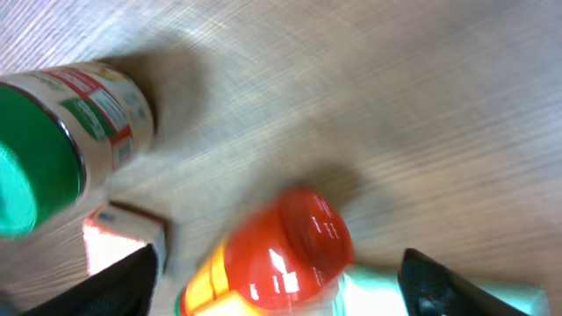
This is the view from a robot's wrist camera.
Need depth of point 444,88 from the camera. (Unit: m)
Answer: 0.138 m.
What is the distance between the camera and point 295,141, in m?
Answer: 0.168 m.
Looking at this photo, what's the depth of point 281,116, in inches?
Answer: 6.4 in.
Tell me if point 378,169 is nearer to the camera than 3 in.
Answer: No.
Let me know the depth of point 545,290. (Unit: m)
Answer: 0.175 m.
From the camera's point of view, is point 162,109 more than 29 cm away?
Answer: No.
